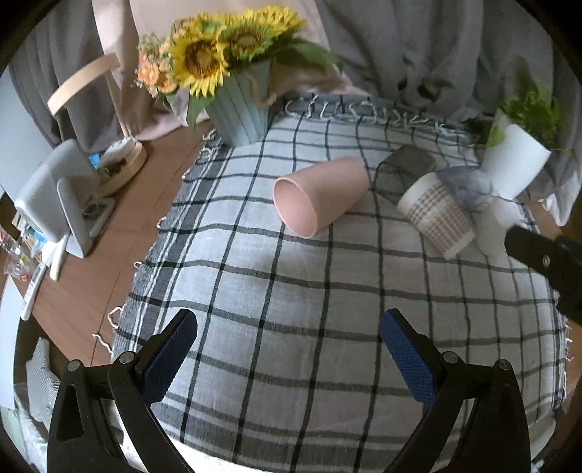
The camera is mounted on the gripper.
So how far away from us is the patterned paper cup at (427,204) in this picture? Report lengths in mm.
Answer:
213 millimeters
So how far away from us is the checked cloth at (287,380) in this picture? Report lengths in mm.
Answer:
181 millimeters
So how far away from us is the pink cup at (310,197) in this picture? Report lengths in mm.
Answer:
205 millimeters
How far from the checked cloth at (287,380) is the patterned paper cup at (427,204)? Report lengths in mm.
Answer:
234 millimeters
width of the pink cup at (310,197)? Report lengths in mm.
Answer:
63 millimeters
